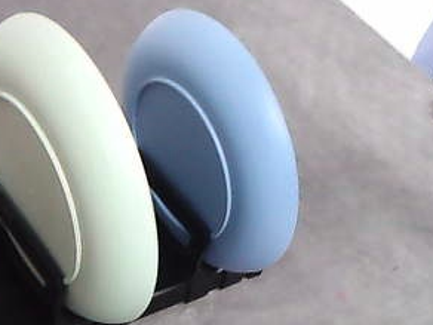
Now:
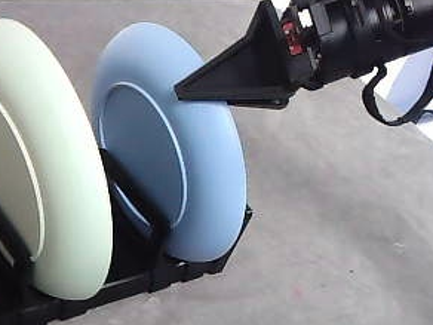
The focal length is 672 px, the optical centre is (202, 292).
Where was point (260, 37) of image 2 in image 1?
moved
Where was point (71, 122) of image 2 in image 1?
[113, 142]
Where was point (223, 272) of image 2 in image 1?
[261, 275]
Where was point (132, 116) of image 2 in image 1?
[169, 116]
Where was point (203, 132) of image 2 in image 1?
[254, 140]
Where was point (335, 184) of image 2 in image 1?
[374, 170]
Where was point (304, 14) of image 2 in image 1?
moved
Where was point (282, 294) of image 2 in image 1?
[324, 298]
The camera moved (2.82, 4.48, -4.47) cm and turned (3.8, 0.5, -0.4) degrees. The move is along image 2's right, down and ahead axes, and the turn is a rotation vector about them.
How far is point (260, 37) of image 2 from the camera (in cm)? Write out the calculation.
In image 1: it moved, so can't triangulate
Estimated depth ≈ 44.6 cm
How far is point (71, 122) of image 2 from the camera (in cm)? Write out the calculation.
In image 1: (113, 142)
Lens distortion: small
Without the rotation = (113, 142) rotated by (-3.8, -0.5, 0.4) degrees = (109, 187)
Parallax in y = 187 − 122 = 65 px
Pixels from centre = 187 − 292 = -105 px
Depth = (focal length × move down − pixels from centre × move ahead) ÷ parallax = (672 × 4.48 − (-105) × (-4.47)) ÷ 65 = (3010.56 − 469.35) ÷ 65 = 2541.21 ÷ 65 = 39.1 cm
